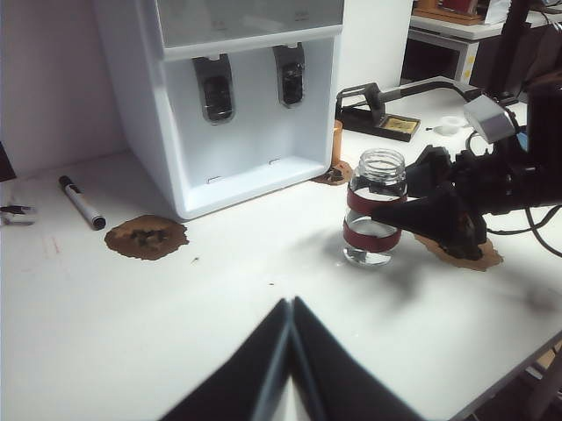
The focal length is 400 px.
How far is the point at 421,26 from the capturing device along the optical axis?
1.577m

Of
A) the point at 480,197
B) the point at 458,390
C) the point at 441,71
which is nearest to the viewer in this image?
the point at 458,390

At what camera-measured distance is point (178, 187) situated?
50.4cm

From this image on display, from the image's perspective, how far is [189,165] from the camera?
1.783ft

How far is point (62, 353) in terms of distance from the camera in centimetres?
37.7

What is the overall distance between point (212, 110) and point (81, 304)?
0.257 metres

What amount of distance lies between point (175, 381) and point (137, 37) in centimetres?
34.5

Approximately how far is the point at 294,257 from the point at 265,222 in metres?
0.078

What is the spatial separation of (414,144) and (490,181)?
0.362 m

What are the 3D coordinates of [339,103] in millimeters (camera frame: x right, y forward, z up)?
(100, 787, 215)

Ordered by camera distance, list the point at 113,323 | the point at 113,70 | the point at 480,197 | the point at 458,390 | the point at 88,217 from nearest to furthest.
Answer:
the point at 458,390, the point at 480,197, the point at 113,323, the point at 88,217, the point at 113,70

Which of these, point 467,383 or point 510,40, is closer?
point 467,383

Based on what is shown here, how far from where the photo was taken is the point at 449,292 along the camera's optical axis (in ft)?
1.423

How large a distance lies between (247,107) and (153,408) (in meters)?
0.372

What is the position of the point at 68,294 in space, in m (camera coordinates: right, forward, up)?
(-0.240, 0.437, -0.090)

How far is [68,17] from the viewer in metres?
0.570

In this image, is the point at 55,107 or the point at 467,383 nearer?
the point at 467,383

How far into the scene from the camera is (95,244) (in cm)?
50.3

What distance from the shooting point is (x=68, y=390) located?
34.8cm

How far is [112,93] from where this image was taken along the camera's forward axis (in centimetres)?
65.2

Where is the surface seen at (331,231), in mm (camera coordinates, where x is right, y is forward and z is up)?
(56, 518, -25)

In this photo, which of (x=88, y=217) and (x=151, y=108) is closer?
(x=151, y=108)

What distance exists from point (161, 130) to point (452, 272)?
14.71 inches
